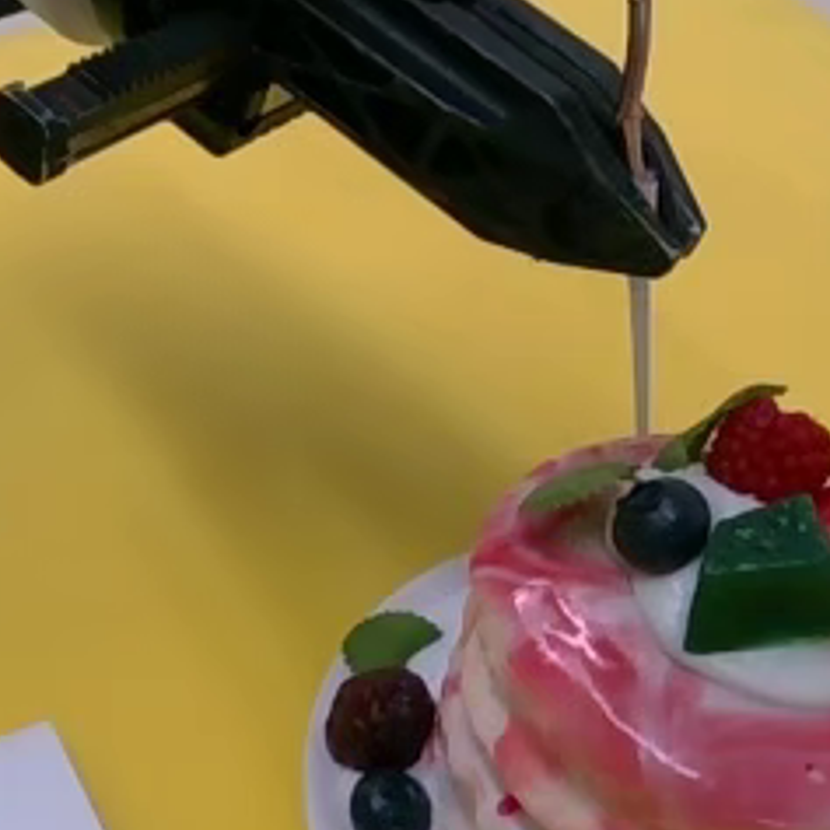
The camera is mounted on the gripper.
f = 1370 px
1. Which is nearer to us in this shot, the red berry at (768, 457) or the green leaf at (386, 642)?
The red berry.
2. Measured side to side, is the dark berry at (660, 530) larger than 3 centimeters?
No.
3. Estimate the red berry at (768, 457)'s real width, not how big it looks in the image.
1.8 centimeters.
